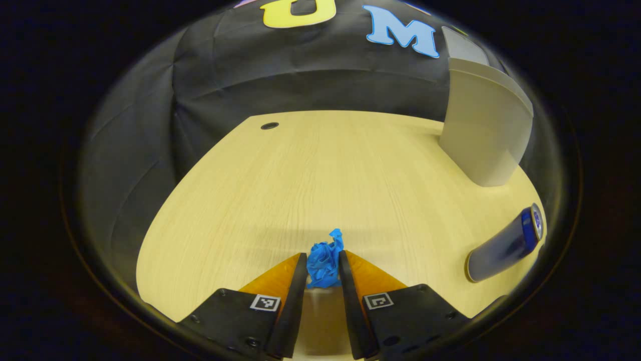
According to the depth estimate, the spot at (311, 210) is 20.0 centimeters from the camera.
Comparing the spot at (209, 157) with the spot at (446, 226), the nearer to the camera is the spot at (446, 226).
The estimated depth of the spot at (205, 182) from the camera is 24.9 centimeters.
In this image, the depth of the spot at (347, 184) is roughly 23.4 centimeters.
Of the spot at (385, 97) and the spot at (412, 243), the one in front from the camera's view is the spot at (412, 243).
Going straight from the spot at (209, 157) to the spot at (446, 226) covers 49.3 centimeters.
